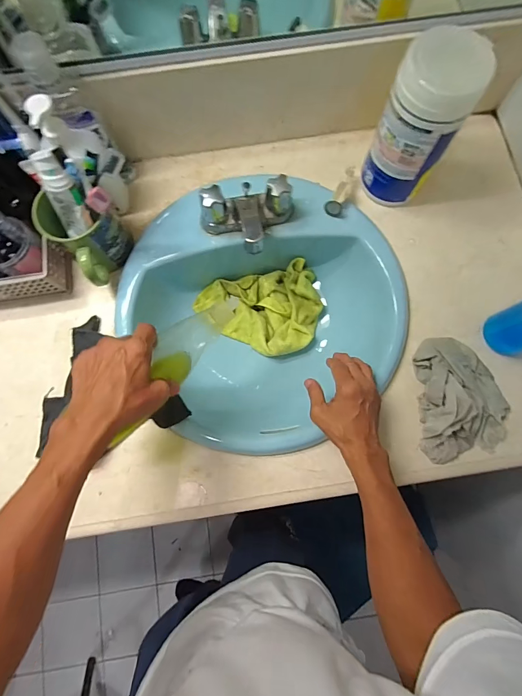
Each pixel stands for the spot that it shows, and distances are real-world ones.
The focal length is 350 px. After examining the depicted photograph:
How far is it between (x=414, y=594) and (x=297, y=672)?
0.492 feet

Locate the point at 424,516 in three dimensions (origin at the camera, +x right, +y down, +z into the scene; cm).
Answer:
(56.9, 58.9, 120.6)

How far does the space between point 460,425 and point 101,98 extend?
698 mm

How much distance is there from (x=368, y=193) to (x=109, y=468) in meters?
0.62

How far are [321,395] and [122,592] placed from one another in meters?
1.24

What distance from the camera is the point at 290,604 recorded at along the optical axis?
46.3 cm

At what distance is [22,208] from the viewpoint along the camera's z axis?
51.9 centimetres

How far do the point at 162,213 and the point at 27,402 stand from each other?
37.6cm

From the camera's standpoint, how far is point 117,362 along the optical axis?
349 mm

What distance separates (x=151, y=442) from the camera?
0.53m

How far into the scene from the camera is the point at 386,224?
59.9 cm

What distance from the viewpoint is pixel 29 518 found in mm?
276

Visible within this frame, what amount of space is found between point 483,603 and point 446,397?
33.28 inches

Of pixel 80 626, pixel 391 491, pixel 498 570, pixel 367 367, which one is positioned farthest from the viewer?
pixel 80 626

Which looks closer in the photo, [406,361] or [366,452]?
[366,452]

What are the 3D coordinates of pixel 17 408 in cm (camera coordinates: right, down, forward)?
(-37.8, 9.3, 53.7)

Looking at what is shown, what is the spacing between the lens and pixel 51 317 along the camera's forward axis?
569 millimetres

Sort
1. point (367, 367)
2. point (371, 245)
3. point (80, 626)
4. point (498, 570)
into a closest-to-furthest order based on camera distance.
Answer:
1. point (367, 367)
2. point (371, 245)
3. point (498, 570)
4. point (80, 626)

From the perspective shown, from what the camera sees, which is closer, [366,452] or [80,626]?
[366,452]

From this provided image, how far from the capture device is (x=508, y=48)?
535 mm

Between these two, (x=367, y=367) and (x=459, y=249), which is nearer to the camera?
(x=367, y=367)

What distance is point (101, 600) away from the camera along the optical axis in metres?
1.22

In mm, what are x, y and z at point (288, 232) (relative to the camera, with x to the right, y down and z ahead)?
(46, -194, 580)
